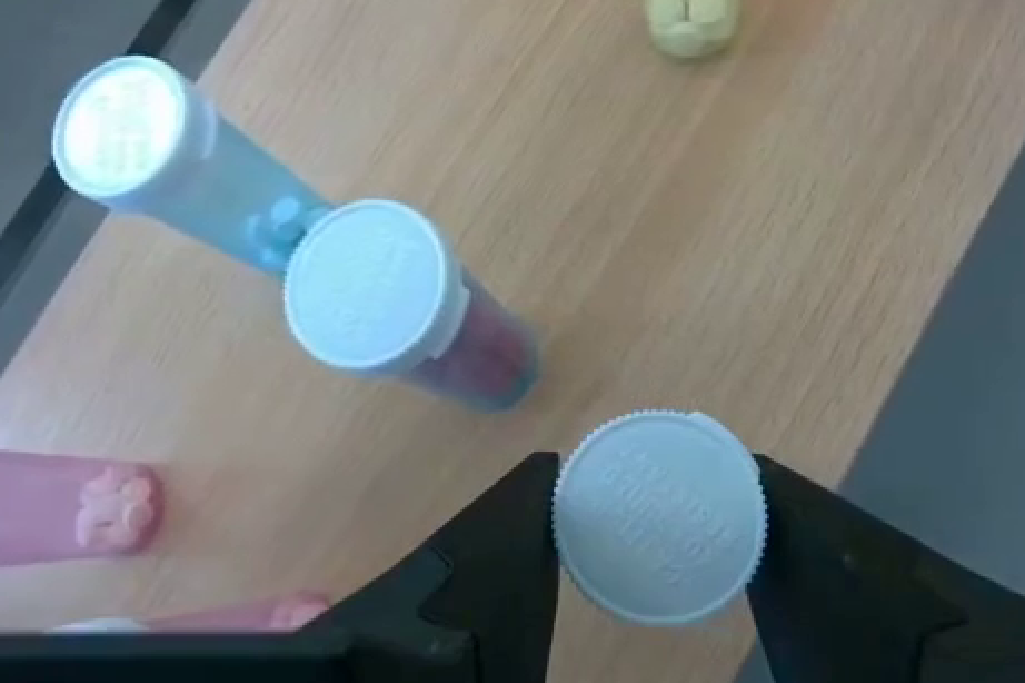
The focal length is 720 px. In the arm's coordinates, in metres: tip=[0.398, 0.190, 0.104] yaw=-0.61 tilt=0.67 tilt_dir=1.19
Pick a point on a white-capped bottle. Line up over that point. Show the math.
White-capped bottle: at (659, 515)
Spot straight below the gripper: (651, 484)
Offset right in the image ≈ 0.003 m
Offset up in the image ≈ -0.006 m
Image right, in the arm's axes = (cos(yaw), sin(yaw)) = (cos(-0.61), sin(-0.61)) = (0.820, -0.573)
Image up, in the arm's axes = (-sin(yaw), cos(yaw)) = (0.573, 0.820)
Move = offset right × image right + offset up × image up = 0.003 × (0.820, -0.573) + (-0.006) × (0.573, 0.820) = (-0.001, -0.007) m
Goal = tip + move = (0.398, 0.190) + (-0.001, -0.007) = (0.397, 0.183) m
Length of the move = √((-0.001)² + (-0.007)²) = 0.007 m
Lined up before moving (within 0.02 m)? 0.007 < 0.02, so yes
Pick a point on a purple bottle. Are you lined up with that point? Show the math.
Purple bottle: at (401, 303)
Spot straight below the gripper: (651, 484)
Offset right in the image ≈ -0.034 m
Offset up in the image ≈ 0.025 m
Image right, in the arm's axes = (cos(yaw), sin(yaw)) = (cos(-0.61), sin(-0.61)) = (0.820, -0.573)
Image up, in the arm's axes = (-sin(yaw), cos(yaw)) = (0.573, 0.820)
Move = offset right × image right + offset up × image up = -0.034 × (0.820, -0.573) + 0.025 × (0.573, 0.820) = (-0.014, 0.040) m
Goal = tip + move = (0.398, 0.190) + (-0.014, 0.040) = (0.384, 0.230) m
Length of the move = √((-0.014)² + 0.040²) = 0.042 m
Lined up (within 0.02 m)? 0.042 ≥ 0.02, so no
